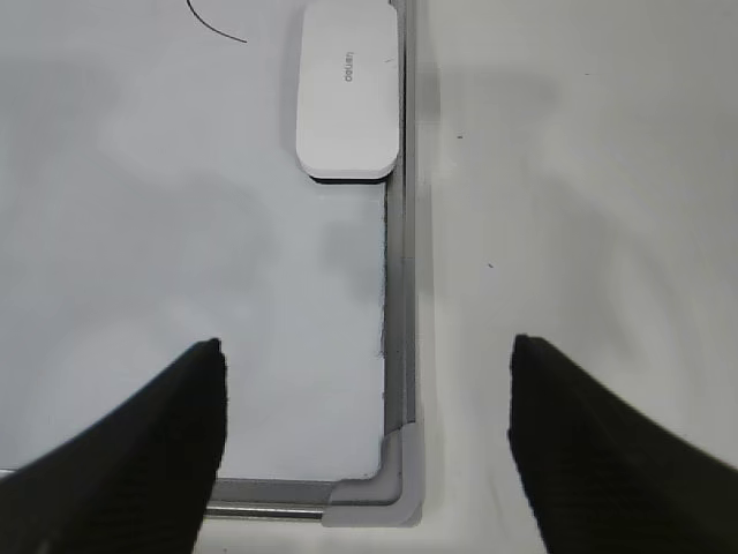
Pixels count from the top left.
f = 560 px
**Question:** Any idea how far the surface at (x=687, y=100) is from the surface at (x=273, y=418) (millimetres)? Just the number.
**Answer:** 340

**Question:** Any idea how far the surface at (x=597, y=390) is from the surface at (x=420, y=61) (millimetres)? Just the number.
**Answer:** 341

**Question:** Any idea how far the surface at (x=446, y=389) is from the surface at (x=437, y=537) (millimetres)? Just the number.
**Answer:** 71

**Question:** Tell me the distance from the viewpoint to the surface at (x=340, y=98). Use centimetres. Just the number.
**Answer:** 35.8

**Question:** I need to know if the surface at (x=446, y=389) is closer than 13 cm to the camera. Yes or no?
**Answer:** no

